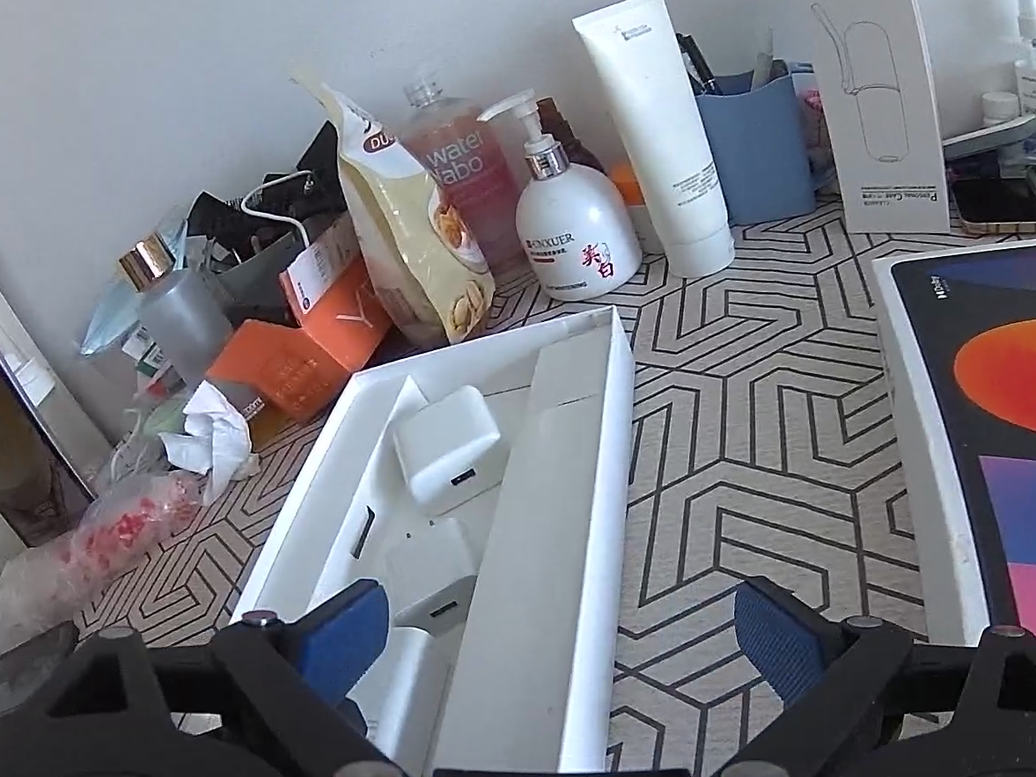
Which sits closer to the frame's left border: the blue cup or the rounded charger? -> The rounded charger.
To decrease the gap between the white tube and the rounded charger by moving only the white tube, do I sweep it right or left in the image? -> Left.
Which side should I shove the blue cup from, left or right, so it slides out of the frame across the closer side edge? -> Left.
